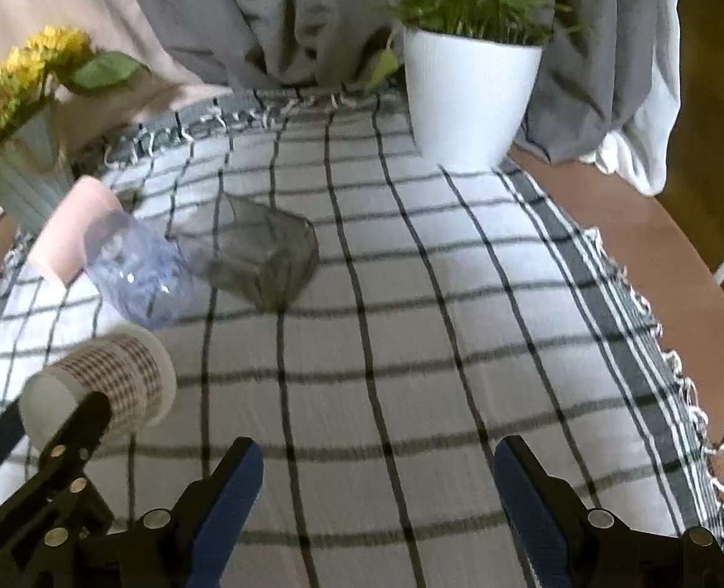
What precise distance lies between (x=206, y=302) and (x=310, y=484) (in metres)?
0.167

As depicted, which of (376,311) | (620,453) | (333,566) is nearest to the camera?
(333,566)

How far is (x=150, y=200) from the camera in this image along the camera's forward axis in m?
0.395

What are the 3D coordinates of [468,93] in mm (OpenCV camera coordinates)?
(96, -192, 314)

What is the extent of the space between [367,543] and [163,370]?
156 mm

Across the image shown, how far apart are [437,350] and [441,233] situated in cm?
12.0

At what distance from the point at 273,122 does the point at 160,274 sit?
0.314 metres

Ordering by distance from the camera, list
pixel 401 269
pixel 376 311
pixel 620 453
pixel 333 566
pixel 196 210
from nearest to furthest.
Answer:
pixel 333 566 → pixel 620 453 → pixel 376 311 → pixel 401 269 → pixel 196 210

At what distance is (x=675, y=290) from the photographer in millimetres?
287

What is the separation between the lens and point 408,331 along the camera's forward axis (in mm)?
262

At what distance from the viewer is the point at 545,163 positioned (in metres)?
0.418

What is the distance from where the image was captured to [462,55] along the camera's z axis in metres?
0.281

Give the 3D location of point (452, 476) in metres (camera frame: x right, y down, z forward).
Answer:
(0.052, 0.104, 0.197)

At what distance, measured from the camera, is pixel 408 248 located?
1.036ft

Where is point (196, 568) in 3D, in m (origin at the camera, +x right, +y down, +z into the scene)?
(-0.035, 0.054, 0.057)

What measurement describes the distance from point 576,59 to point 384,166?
0.266 meters

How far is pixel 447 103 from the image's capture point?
0.333 m

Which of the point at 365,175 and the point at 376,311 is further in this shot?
the point at 365,175

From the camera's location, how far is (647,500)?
0.552ft

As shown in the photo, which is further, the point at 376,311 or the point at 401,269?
the point at 401,269

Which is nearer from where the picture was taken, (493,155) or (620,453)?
(620,453)

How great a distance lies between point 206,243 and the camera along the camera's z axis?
0.260 meters

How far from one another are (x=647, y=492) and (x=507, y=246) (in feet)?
0.747
